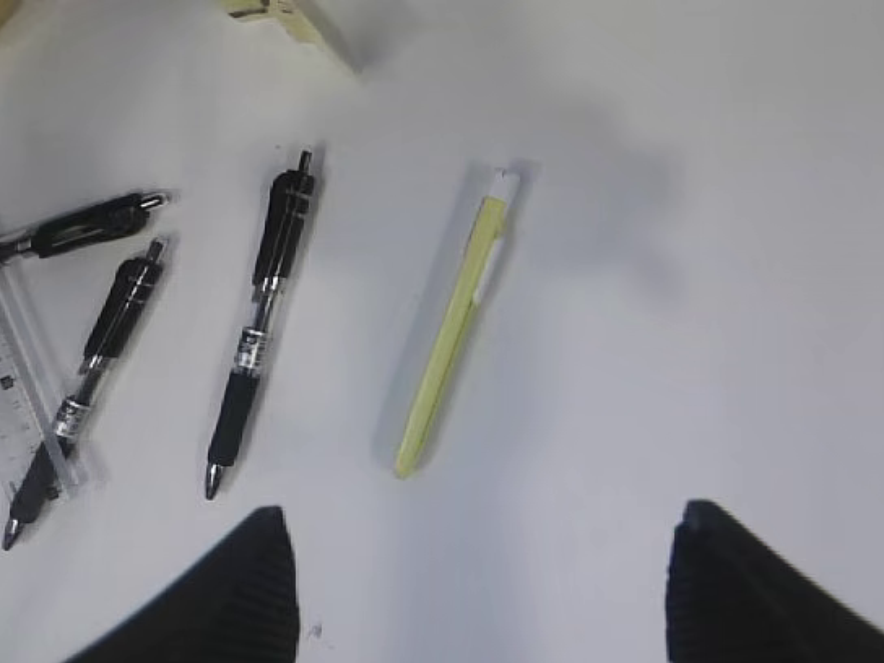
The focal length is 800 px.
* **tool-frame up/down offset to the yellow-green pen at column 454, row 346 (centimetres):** down: 5.2
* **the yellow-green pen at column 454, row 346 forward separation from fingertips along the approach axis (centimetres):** 18.7
